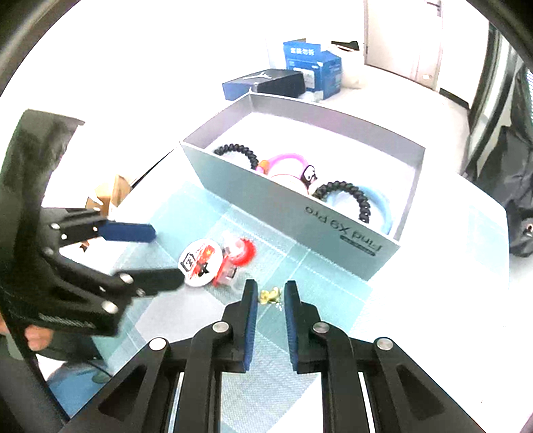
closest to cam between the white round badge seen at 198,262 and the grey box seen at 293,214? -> grey box
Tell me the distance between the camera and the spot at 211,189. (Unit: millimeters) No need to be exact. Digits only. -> 203
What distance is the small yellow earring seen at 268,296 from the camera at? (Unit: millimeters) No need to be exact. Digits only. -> 134
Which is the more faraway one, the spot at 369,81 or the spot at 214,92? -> spot at 369,81
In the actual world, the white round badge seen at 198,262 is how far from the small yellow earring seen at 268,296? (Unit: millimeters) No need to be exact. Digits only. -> 64
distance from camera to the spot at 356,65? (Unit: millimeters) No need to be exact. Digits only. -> 1036
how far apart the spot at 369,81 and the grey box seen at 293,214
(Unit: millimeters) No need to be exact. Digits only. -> 1873
